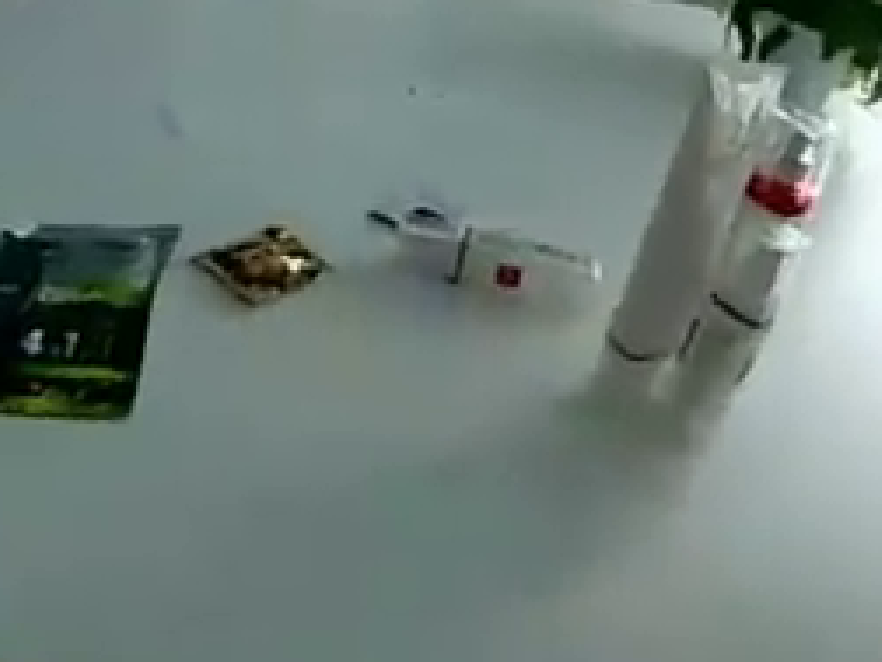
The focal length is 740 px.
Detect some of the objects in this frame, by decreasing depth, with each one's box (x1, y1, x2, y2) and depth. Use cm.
1. small gold packet: [192, 224, 329, 308]; 41.2 cm
2. white bottle: [672, 207, 808, 410]; 32.9 cm
3. white plastic tube: [606, 63, 777, 364]; 32.9 cm

